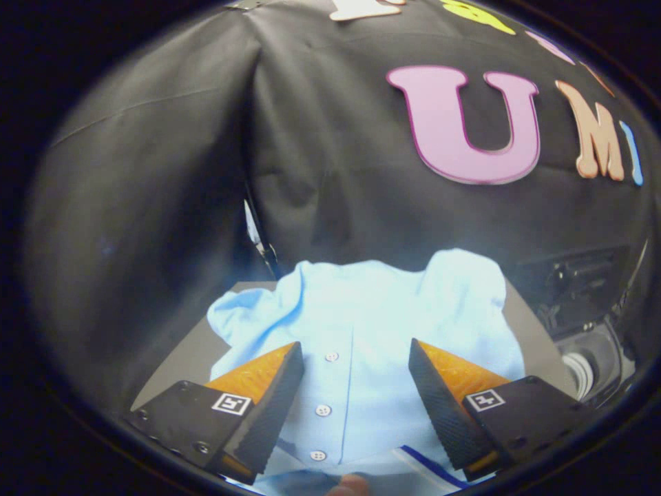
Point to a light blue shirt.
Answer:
[368, 324]

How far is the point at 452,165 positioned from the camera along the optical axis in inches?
14.59

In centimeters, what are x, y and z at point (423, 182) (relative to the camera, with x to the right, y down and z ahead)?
(18.1, -15.4, 40.7)

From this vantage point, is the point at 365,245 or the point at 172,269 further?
the point at 365,245

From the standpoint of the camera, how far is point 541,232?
1.183ft

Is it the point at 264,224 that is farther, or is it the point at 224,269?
the point at 264,224

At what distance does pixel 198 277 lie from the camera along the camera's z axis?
32.7 cm

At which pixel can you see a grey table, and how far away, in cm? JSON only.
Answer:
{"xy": [186, 362], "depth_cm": 16.1}

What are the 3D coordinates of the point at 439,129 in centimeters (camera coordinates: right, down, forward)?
(20.0, -26.8, 34.3)

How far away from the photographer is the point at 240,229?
425 millimetres

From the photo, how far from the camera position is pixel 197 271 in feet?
1.070

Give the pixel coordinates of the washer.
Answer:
(592, 358)

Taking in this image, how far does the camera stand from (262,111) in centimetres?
37.8

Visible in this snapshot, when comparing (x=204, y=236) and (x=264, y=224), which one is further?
(x=264, y=224)

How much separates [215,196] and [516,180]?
1.950 ft

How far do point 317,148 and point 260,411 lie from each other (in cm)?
45.9

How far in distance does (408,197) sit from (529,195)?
286 millimetres

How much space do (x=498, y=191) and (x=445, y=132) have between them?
0.179 meters

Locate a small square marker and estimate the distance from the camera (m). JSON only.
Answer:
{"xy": [231, 404], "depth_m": 0.062}

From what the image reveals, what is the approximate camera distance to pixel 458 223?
0.423m

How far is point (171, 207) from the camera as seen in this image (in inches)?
10.93
